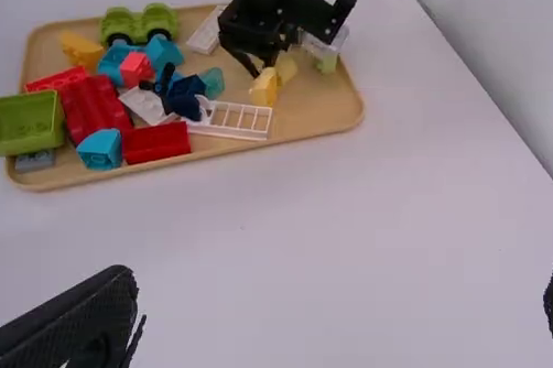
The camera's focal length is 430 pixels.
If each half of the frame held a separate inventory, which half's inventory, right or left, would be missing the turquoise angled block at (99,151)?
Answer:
right
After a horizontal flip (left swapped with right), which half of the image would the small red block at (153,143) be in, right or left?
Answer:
right
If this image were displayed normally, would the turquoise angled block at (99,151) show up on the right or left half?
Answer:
left
